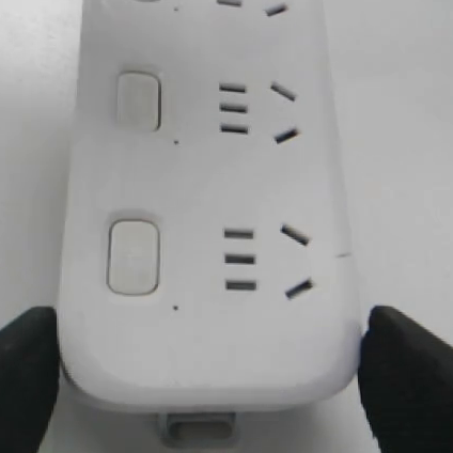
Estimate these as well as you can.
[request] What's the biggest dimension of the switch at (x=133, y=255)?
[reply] 1.6 centimeters.
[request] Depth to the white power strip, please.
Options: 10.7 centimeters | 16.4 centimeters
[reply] 10.7 centimeters
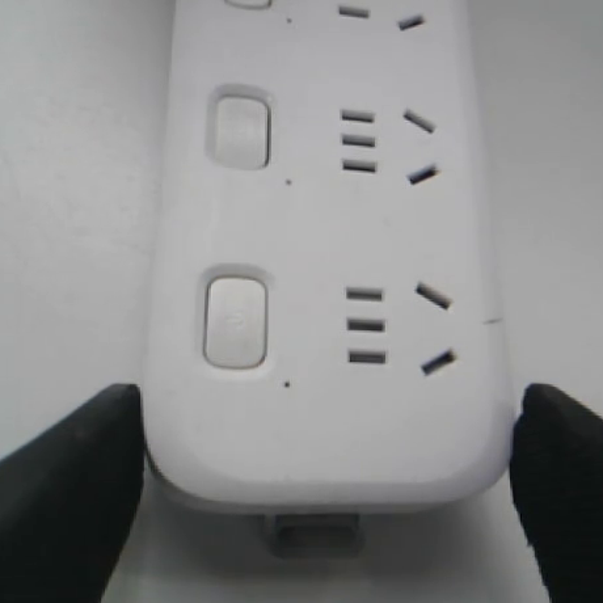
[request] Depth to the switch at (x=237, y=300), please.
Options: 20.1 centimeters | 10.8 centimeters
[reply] 10.8 centimeters
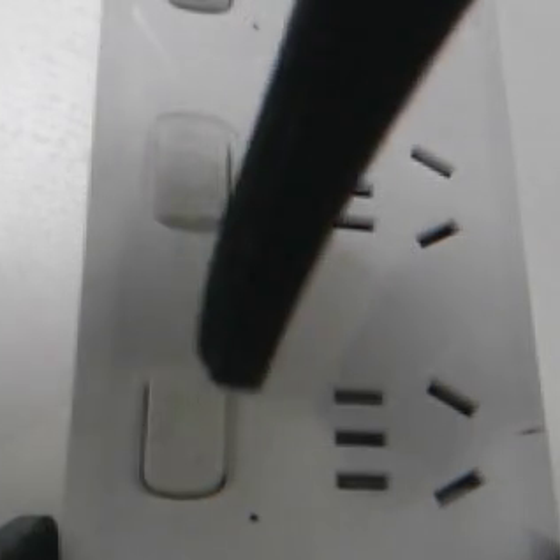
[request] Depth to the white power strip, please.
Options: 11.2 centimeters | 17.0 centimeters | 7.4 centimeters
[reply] 11.2 centimeters
